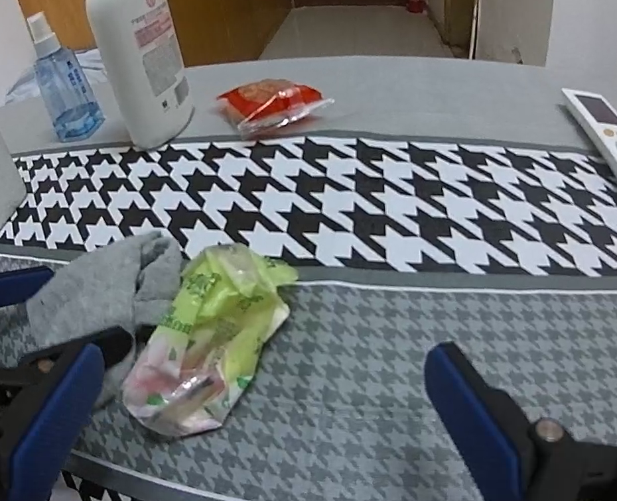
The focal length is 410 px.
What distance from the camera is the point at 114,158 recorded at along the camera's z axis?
0.948ft

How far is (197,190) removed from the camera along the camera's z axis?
0.249 meters

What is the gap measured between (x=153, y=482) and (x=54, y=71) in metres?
0.327

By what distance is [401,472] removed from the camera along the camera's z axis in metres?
0.129

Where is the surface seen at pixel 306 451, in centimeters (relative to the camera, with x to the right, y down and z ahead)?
(0.1, 7.5, 13.8)

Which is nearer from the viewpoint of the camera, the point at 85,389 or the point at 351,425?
the point at 85,389

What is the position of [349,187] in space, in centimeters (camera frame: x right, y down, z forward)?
(2.4, -3.7, 23.7)

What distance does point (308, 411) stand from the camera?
149mm

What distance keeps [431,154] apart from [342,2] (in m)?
3.578

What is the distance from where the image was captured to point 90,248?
22.1 centimetres

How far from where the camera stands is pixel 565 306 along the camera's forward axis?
0.168 metres

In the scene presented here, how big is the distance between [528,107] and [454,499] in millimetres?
302

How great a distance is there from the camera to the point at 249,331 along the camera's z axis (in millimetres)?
150

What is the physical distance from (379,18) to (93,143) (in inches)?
123.42

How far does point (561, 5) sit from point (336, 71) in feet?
3.219

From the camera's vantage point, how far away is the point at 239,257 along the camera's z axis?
151mm

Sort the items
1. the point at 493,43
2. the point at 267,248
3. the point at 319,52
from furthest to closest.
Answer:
1. the point at 319,52
2. the point at 493,43
3. the point at 267,248

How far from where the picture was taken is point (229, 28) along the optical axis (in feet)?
5.912

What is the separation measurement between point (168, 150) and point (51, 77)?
0.138m

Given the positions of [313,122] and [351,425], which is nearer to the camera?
[351,425]

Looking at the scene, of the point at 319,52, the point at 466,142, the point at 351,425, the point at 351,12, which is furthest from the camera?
the point at 351,12

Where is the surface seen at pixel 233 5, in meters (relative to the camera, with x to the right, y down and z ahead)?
(-0.366, -1.292, 1.841)

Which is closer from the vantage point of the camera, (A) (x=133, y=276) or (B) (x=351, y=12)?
(A) (x=133, y=276)
